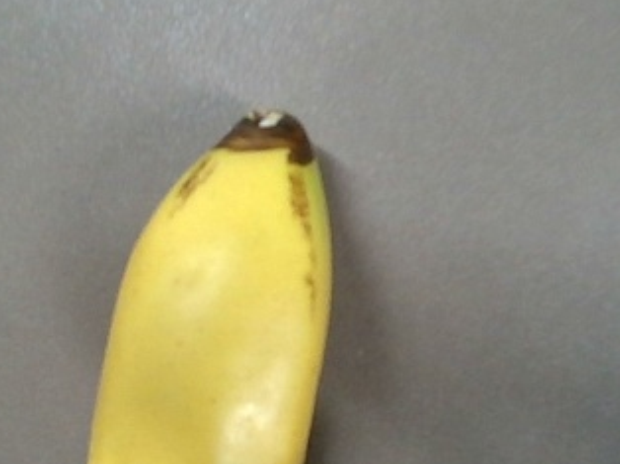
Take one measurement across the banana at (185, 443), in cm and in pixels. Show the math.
Actual size ≈ 3.5 cm
Edges: (91, 428), (302, 462)
Size in the image = sqrt((302 - 91)^2 + (462 - 428)^2) = 214 px
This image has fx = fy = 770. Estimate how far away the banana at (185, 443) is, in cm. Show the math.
Depth = focal length * actual size / size in the image = 770 * 3.5 / 214 = 12.6 cm
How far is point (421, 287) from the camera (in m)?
0.145
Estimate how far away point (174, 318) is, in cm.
11.8
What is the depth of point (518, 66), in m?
0.136
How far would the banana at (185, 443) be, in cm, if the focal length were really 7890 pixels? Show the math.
Depth = focal length * actual size / size in the image = 7890 * 3.5 / 214 = 129.0 cm
